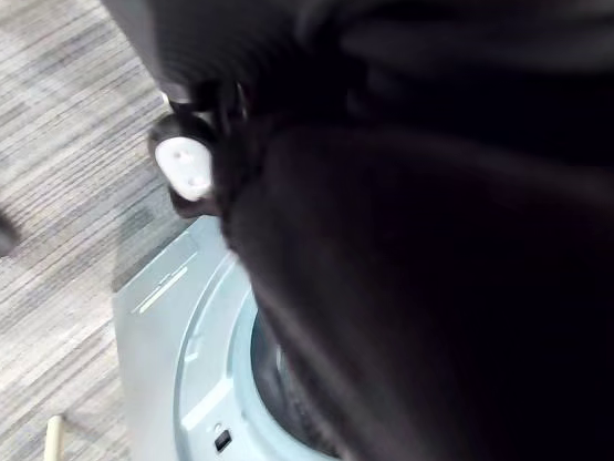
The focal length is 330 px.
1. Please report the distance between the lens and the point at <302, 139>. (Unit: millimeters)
~62 millimeters
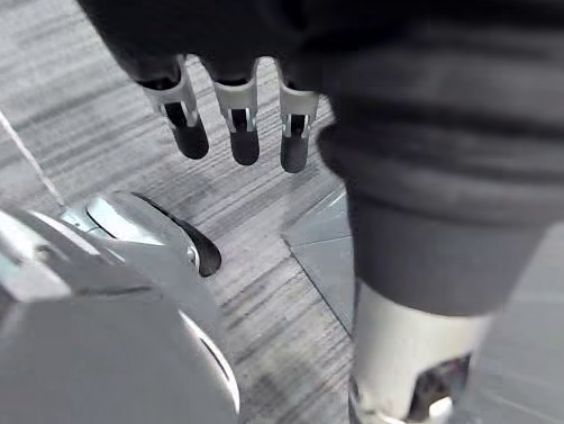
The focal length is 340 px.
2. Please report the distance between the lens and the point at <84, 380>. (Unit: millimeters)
~120 millimeters
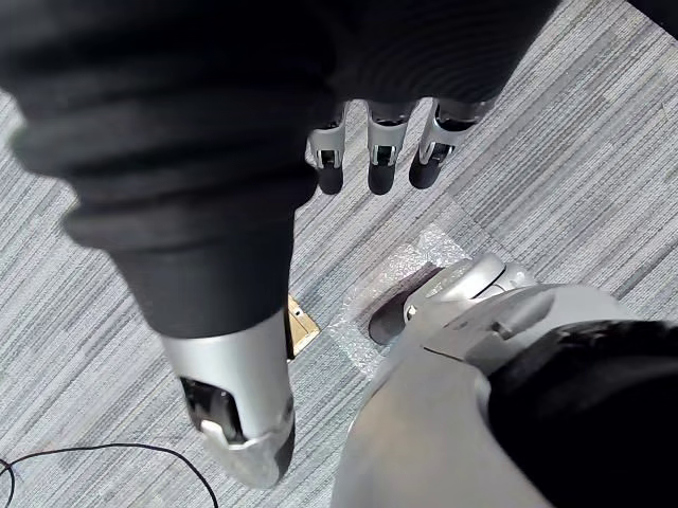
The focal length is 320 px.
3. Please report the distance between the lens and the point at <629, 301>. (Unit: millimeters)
~523 millimeters
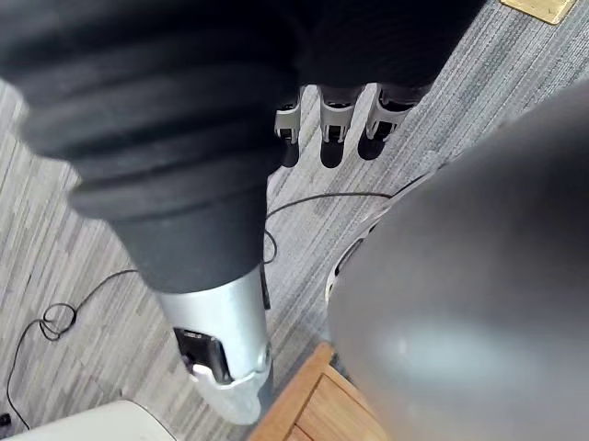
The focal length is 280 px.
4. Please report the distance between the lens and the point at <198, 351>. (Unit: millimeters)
~74 millimeters
